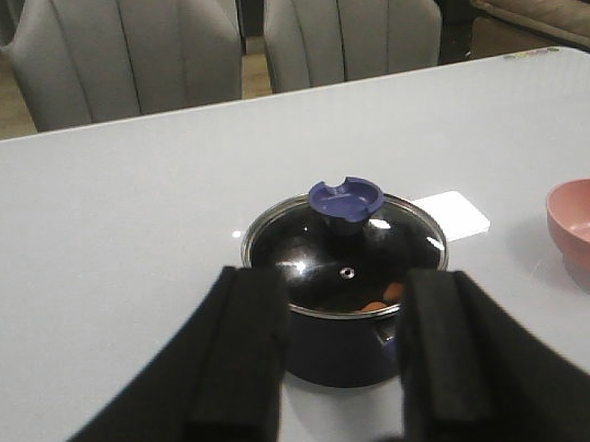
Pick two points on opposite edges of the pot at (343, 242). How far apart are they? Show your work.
Real size ~ 16.5 cm
Opposite edges: (289, 371), (376, 185)
Apparent size = sqrt((376 - 289)**2 + (371 - 185)**2) = 205 px
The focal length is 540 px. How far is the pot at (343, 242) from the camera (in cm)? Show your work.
Depth = focal length * real size / apparent size = 540 * 16.5 / 205 = 43.5 cm
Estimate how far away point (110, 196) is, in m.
0.69
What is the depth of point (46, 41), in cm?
107.1
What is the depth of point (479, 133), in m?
0.82
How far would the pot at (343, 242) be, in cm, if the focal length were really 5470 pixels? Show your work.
Depth = focal length * real size / apparent size = 5470 * 16.5 / 205 = 440.3 cm
